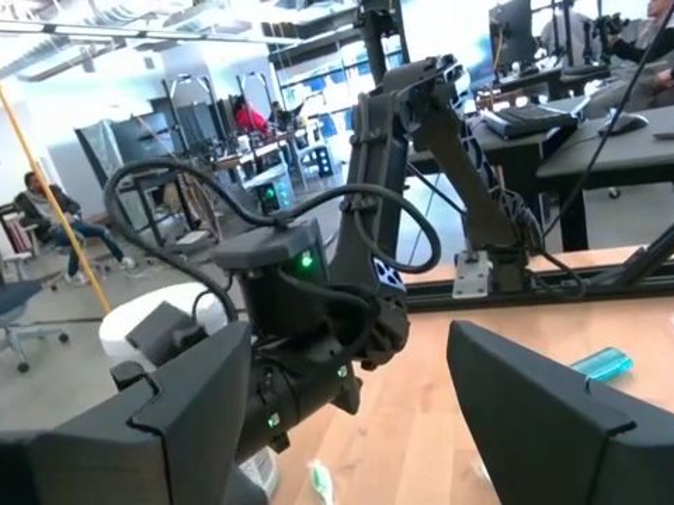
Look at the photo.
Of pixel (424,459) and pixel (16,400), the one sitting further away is pixel (16,400).
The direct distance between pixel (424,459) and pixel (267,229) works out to 28.6 centimetres.
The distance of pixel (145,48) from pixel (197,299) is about 574.5 centimetres.
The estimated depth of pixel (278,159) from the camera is 504.0 centimetres.
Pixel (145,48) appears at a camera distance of 513.7 centimetres.
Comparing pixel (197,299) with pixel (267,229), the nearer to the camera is pixel (267,229).
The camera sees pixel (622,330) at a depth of 56.1 centimetres.
